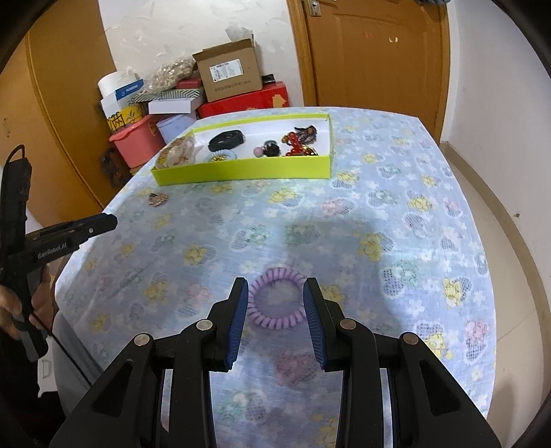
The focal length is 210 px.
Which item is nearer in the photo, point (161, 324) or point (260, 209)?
point (161, 324)

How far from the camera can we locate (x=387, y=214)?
7.76 inches

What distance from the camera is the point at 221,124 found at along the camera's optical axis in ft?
1.206

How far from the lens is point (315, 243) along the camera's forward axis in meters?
0.190

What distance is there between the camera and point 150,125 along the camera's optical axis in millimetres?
754

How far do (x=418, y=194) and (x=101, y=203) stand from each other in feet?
3.497

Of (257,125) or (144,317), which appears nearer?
(144,317)

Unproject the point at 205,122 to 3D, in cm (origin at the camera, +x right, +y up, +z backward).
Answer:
(-18.9, 29.7, -50.2)

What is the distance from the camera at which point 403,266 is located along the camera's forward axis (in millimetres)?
158

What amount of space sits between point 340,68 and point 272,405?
3.749ft

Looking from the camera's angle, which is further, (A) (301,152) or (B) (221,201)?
(A) (301,152)

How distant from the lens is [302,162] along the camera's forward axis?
236 millimetres

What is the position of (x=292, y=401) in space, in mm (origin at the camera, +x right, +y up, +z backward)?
(12, -114, -108)

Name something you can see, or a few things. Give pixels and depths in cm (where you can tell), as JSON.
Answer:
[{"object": "purple coil hair tie", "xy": [277, 298]}, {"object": "lime-green tray", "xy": [241, 171], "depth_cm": 26.3}, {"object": "gold double-heart brooch", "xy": [157, 199], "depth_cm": 28.8}]

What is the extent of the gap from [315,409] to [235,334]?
0.090 m

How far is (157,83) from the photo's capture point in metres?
0.605

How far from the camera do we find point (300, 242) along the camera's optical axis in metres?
0.195

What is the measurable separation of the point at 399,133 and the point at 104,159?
3.501 feet
